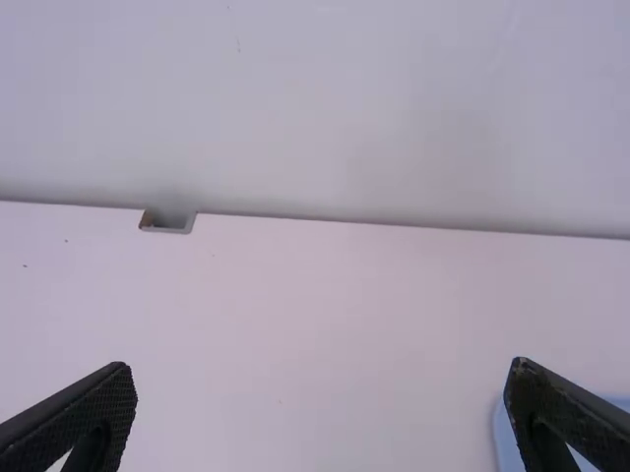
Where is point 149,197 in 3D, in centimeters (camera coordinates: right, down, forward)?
(-21.2, -5.5, 48.9)

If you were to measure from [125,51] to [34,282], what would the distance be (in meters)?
0.267

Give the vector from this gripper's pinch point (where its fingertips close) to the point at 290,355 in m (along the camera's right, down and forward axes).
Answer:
(-0.025, 0.075, 0.275)

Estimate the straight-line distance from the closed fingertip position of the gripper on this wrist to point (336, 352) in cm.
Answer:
28.6

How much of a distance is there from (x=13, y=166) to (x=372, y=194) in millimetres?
439

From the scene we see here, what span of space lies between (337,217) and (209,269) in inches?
6.59

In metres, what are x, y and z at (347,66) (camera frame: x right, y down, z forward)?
(0.027, -0.147, 0.324)

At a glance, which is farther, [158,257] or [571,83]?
[158,257]

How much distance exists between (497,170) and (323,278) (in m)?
0.215

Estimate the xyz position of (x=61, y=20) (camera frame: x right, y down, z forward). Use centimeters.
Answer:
(-21.0, -18.2, 31.5)

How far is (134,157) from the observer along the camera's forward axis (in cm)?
43.6

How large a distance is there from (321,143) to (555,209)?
0.916 feet

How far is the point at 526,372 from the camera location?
86mm

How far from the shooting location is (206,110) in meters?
0.376

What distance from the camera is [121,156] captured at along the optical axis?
437mm

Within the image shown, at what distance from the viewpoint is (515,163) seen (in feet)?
1.283

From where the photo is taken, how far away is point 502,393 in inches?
13.66

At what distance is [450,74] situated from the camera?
32.0 cm

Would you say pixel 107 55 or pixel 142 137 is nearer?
pixel 107 55

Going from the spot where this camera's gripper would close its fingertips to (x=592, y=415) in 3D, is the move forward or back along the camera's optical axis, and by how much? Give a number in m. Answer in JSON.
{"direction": "back", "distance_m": 0.029}

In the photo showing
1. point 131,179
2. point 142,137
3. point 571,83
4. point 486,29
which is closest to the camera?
point 486,29

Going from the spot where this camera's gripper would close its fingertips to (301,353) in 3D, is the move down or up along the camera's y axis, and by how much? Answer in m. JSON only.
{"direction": "down", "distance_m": 0.074}

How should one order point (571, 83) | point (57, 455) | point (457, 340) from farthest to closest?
point (457, 340) > point (571, 83) > point (57, 455)

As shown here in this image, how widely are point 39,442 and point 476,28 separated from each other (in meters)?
0.340

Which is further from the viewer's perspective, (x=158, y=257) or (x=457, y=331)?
(x=158, y=257)

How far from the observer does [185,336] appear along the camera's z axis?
0.381 metres

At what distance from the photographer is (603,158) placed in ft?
1.227
